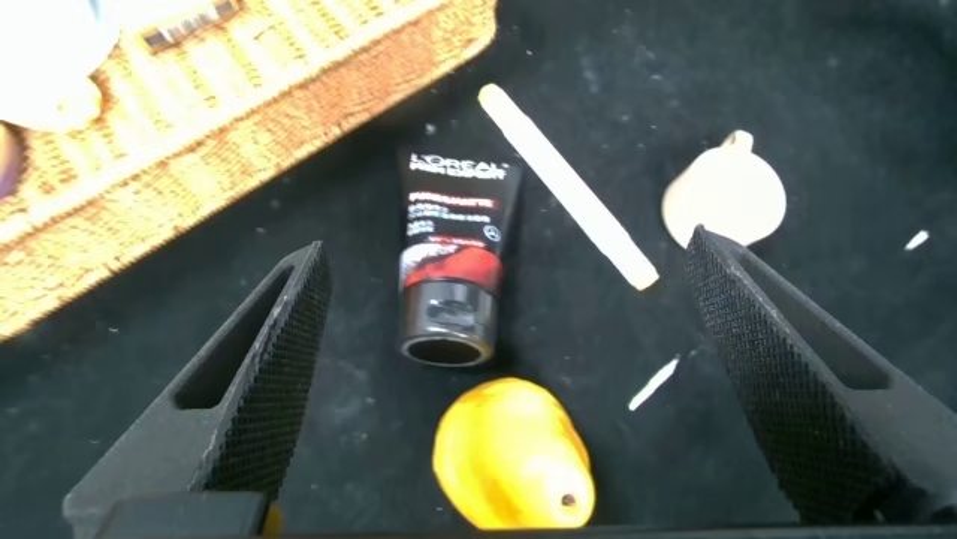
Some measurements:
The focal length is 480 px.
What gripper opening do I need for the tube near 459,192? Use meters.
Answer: approximately 0.050 m
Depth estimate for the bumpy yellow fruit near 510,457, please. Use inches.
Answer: approximately 7.4 in
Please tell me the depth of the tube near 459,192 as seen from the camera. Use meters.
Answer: approximately 0.268 m
